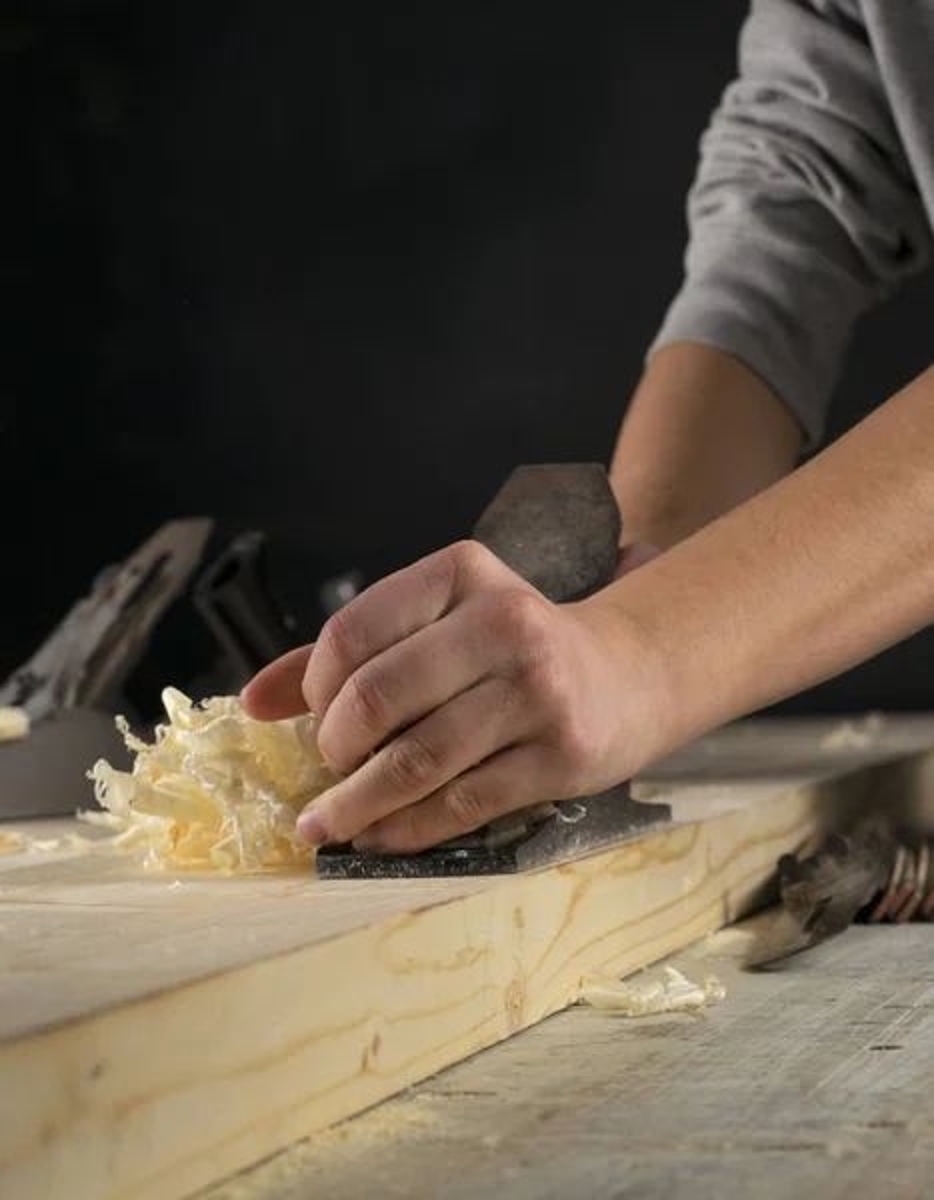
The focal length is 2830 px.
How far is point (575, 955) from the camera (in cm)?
92.5
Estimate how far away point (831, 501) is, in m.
0.970
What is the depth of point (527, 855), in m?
0.910
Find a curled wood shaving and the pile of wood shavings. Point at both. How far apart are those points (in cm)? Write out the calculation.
Curled wood shaving: pixel (651, 995), depth ≈ 90.8 cm
Pile of wood shavings: pixel (215, 789), depth ≈ 95.2 cm
Offset in the image plane ≈ 15.7 cm
Depth offset = 95.2 − 90.8 = 4.4 cm
Straight-line distance = √(offset in the image plane² + depth offset²) = √(15.7² + 4.4²) = 16.3 cm
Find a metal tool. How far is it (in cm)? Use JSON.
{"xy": [561, 569], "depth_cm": 100.0}
